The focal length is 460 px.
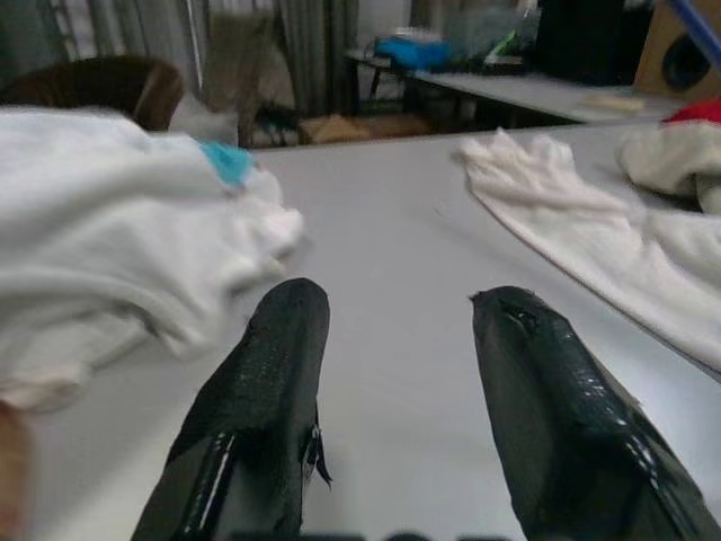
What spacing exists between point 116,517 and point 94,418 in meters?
0.060

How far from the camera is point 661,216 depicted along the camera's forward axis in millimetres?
375

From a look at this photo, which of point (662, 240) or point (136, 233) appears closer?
point (136, 233)

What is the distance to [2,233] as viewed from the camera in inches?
8.19

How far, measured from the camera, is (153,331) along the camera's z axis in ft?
0.908

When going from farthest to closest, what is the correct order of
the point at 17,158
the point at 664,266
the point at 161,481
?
the point at 664,266 > the point at 17,158 > the point at 161,481

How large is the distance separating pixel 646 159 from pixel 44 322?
0.570 metres

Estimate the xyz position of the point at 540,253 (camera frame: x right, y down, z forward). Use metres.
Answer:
(0.144, -0.015, 0.383)

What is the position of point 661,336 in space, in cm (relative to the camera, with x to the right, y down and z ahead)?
(18.3, 4.0, 28.6)

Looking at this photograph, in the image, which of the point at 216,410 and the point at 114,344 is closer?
the point at 216,410

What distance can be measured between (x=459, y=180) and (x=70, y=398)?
0.440m

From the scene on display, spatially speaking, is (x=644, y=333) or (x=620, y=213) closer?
(x=644, y=333)

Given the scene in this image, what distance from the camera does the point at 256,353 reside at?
69mm

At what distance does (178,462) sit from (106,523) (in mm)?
157

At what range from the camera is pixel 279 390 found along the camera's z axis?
6.3cm

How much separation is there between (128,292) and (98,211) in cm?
4.7

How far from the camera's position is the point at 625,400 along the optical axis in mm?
62

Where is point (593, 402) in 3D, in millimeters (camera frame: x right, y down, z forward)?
(30, 17, 61)

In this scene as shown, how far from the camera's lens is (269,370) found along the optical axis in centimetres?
6.6

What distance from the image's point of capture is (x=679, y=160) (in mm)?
463

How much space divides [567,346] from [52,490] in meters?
0.212

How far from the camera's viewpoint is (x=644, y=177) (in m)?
0.505

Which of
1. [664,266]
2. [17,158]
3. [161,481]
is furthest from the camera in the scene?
[664,266]
